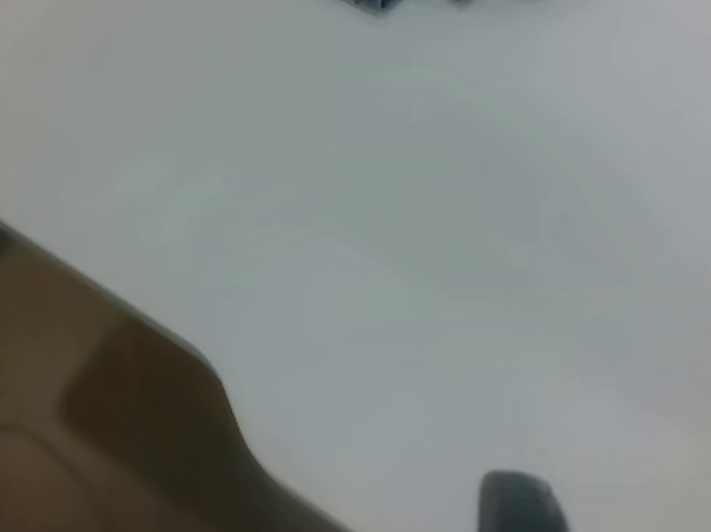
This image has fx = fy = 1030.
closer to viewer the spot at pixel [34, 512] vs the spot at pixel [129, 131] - the spot at pixel [129, 131]
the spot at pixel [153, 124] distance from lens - 17.9 in
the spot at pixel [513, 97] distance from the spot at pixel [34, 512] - 37.1 in
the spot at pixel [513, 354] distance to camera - 16.1 in
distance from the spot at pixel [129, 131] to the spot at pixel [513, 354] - 7.6 in
